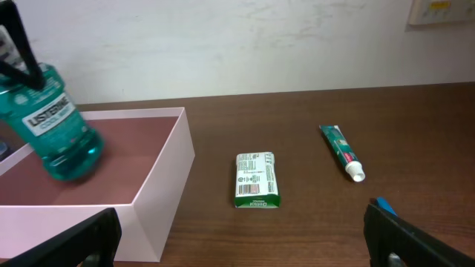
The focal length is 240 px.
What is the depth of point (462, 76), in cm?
56.4
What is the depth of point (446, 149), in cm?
37.3
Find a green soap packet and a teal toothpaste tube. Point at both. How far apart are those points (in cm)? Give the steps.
Green soap packet: pixel (256, 195), depth ≈ 29.1 cm
Teal toothpaste tube: pixel (332, 133), depth ≈ 41.1 cm
Difference in the image plane ≈ 15.9 cm
Depth difference = 41.1 - 29.1 = 12.0 cm
Straight-line distance = √(difference in the image plane² + depth difference²) = √(15.9² + 12.0²) = 19.9 cm
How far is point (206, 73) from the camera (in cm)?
60.1
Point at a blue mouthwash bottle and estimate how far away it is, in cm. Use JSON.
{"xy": [38, 111], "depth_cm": 26.3}
